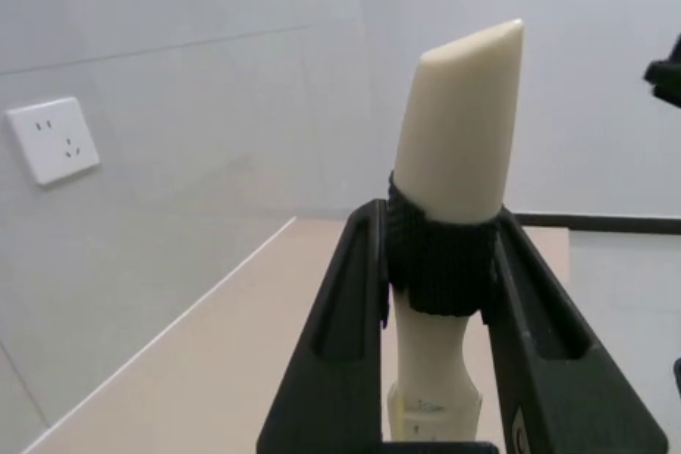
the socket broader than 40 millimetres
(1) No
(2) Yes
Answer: (2)
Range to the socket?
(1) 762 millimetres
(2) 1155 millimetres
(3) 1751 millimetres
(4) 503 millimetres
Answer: (4)
